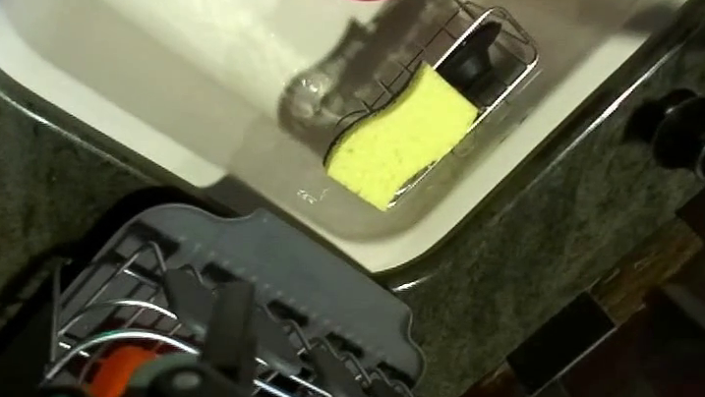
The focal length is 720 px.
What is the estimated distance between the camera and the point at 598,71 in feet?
1.88

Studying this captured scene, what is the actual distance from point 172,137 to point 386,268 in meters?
0.21

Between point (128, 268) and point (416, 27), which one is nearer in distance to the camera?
point (128, 268)

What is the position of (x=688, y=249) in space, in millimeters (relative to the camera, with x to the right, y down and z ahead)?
(277, 43, 614)

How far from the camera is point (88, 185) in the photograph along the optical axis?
0.47m

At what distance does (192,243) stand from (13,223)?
117 mm

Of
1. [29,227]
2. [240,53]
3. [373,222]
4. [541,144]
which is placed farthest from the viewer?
[240,53]

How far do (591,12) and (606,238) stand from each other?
0.619ft

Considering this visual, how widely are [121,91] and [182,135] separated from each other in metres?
0.05

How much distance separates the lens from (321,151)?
0.71m

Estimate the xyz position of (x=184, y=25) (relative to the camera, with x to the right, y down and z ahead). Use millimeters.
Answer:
(-149, -152, 637)

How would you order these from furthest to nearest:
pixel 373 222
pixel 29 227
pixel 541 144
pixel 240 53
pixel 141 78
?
pixel 240 53 → pixel 373 222 → pixel 541 144 → pixel 141 78 → pixel 29 227

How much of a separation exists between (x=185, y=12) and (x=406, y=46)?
0.702 ft

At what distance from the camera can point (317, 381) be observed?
0.46 metres

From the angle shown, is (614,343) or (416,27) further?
(416,27)

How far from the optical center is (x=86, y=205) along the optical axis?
47.2cm

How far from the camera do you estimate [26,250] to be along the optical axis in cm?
47.6

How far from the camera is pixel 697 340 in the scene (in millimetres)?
140

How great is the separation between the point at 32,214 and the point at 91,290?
6.3 centimetres

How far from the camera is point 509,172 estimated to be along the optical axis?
0.59m

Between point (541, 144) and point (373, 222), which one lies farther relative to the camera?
point (373, 222)

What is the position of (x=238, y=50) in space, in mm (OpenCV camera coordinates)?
(-106, -136, 667)

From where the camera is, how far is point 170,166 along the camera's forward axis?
509 mm
